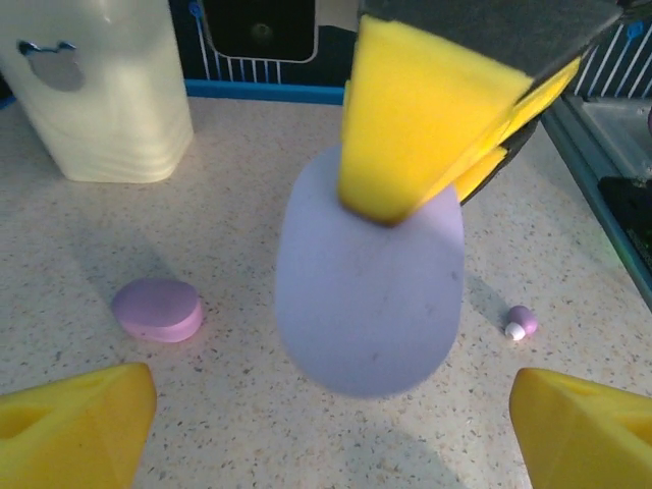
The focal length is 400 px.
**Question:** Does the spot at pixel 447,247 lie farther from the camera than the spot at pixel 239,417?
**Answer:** No

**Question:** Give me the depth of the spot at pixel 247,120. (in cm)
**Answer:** The camera is 49.9 cm from the spot at pixel 247,120.

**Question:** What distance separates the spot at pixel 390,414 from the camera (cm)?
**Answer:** Looks like 24.0 cm.

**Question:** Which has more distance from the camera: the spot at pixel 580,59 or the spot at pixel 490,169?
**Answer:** The farther one is the spot at pixel 490,169.

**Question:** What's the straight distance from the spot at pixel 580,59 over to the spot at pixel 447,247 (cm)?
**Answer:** Straight line: 4.9 cm.

